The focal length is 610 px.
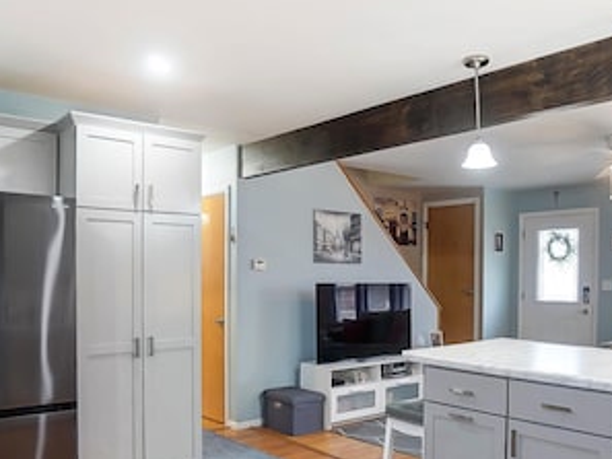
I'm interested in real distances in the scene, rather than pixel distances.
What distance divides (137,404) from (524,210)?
5.63 metres

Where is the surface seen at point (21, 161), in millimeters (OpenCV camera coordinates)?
(-1557, -358, 3522)

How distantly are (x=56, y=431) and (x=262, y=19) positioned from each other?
2178 mm

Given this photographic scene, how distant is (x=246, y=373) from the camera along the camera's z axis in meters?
5.10

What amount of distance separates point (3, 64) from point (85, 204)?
79 centimetres

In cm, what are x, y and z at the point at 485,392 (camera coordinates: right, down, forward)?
(77, 70, 250)

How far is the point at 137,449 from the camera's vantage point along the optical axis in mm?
3463

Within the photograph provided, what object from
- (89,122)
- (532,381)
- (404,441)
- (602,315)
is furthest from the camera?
(602,315)

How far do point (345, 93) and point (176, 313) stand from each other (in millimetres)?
1656

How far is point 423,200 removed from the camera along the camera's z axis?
25.9 feet

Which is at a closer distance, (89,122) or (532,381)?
(532,381)

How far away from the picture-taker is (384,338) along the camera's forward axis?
5.63 metres

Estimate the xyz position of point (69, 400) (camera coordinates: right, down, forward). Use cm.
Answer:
(-118, 86, 306)

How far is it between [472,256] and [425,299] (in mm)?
1411

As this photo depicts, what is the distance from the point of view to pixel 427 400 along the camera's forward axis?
2.76 m

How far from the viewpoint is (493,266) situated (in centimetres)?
737

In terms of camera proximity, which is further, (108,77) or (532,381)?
(108,77)

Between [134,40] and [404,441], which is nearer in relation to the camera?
[134,40]

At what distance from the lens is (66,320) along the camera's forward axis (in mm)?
3089

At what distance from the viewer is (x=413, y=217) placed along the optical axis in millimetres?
7831

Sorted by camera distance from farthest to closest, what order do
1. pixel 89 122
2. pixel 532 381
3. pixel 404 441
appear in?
pixel 404 441, pixel 89 122, pixel 532 381

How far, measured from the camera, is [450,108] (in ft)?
11.5

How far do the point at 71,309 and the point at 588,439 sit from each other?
2443 mm
